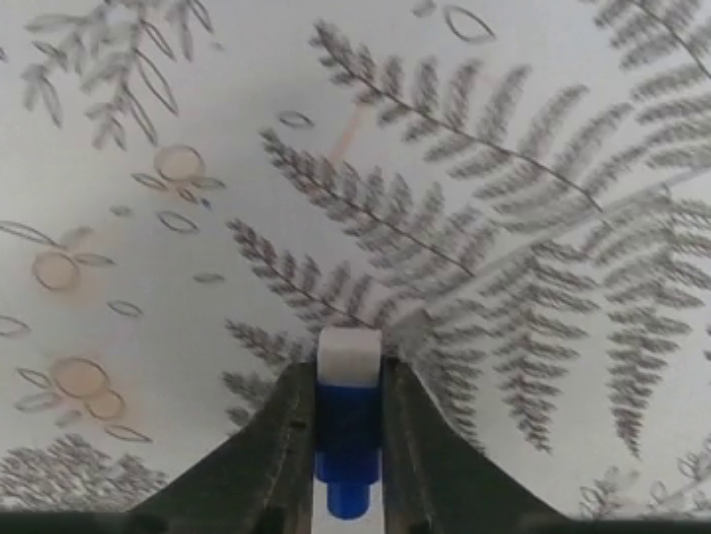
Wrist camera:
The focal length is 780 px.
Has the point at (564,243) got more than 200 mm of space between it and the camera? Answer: no
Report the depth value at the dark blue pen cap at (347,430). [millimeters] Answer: 142 mm.
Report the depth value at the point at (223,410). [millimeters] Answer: Around 157 mm.
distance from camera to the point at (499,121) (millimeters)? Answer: Looks like 128 mm.
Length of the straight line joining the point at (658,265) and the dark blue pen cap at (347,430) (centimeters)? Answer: My estimate is 6.3 cm.
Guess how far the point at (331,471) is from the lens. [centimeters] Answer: I'd estimate 14.5 cm.
